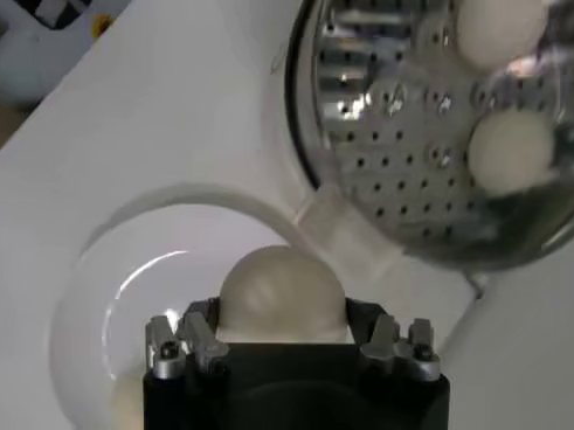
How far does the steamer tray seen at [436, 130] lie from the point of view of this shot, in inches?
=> Around 14.4 in.
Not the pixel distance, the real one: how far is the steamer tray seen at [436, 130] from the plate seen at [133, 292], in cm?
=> Roughly 36.7 cm in a straight line.
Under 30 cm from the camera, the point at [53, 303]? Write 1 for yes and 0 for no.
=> 0
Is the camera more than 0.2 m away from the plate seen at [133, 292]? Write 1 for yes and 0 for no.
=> 1
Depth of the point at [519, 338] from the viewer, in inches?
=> Roughly 19.1 in from the viewpoint.
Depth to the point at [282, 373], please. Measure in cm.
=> Close to 14.8 cm.
